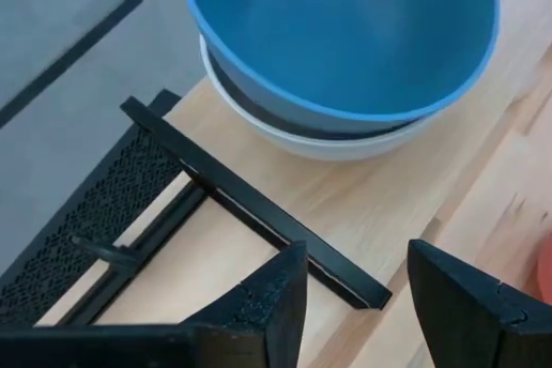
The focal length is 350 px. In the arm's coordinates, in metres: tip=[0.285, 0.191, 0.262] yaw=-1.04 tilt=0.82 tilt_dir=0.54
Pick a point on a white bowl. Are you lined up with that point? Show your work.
White bowl: pixel (323, 144)
Where the gripper would land if lowered straight down: (339, 334)
Gap right in the picture ≈ -0.011 m
Gap up in the picture ≈ 0.069 m
Picture right, in the arm's axes = (cos(yaw), sin(yaw)) = (cos(-1.04), sin(-1.04)) = (0.506, -0.862)
Picture up, in the arm's axes = (-sin(yaw), cos(yaw)) = (0.862, 0.506)
Move = gap right × picture right + gap up × picture up = -0.011 × (0.506, -0.862) + 0.069 × (0.862, 0.506) = (0.054, 0.044) m
New position = tip + move = (0.285, 0.191) + (0.054, 0.044) = (0.339, 0.235) m
Distance to move = √(0.054² + 0.044²) = 0.070 m
Lined up (within 0.02 m)? 0.070 ≥ 0.02, so no
